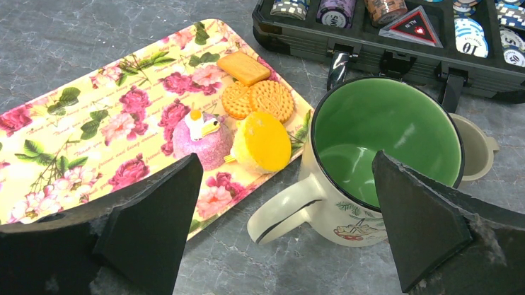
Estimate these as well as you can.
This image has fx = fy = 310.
<question>To nudge the pink cake at pixel [213, 146] with the gripper, which way should the gripper head, right or left, from the camera's view?</question>
<answer>Left</answer>
<question>Quick one: tapping the green-lined mug at pixel [376, 114] to move it farther from the pink cake at pixel [213, 146]. left or right side, as seen in the image?</question>
<answer>Left</answer>
<question>From the camera's view, a person staring at the green-lined mug at pixel [376, 114] hears 'look at the yellow treat at pixel [238, 64]'. Which way do they turn, left or right?</question>
<answer>Left</answer>
<question>If a grasp were aimed at the exact centre of this view, on which side of the floral tray at pixel [82, 142] would the gripper close, right or left?</question>
<answer>Right</answer>
